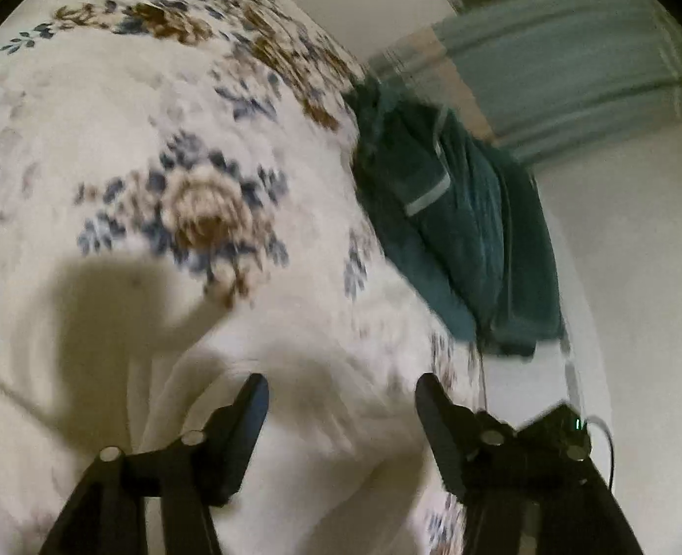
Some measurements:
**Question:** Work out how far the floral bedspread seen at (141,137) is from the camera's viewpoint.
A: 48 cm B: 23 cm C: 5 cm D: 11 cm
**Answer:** B

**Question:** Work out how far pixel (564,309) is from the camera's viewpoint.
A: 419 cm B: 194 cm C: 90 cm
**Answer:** C

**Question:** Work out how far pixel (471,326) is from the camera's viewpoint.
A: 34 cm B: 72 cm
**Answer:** B

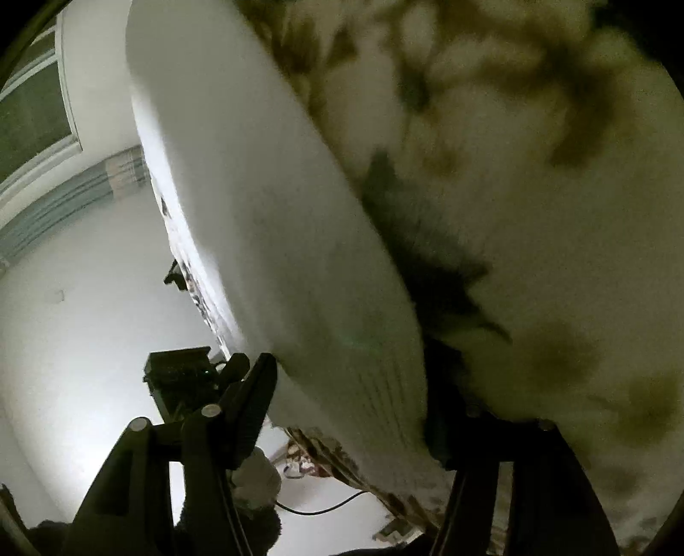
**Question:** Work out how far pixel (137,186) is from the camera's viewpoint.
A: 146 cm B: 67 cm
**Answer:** A

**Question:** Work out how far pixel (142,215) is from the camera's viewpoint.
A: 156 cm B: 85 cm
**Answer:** A

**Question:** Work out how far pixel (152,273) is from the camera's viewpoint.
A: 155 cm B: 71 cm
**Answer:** A

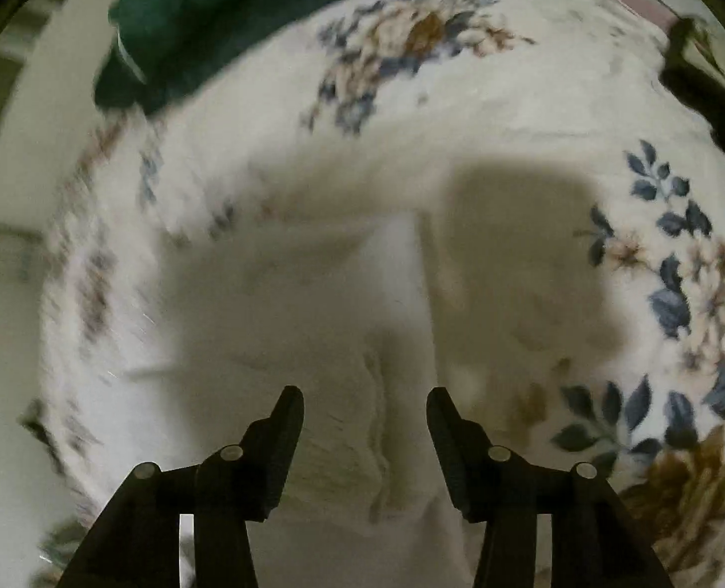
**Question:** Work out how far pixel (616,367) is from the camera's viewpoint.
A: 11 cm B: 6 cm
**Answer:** A

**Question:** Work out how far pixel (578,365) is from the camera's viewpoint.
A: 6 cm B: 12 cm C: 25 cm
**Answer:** B

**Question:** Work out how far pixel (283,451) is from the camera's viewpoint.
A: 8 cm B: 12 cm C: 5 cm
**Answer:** A

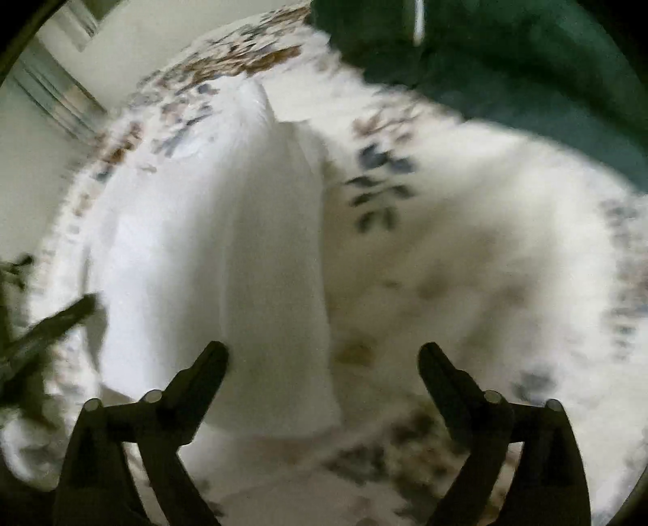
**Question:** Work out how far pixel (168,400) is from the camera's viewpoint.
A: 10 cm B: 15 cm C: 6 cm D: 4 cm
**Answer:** C

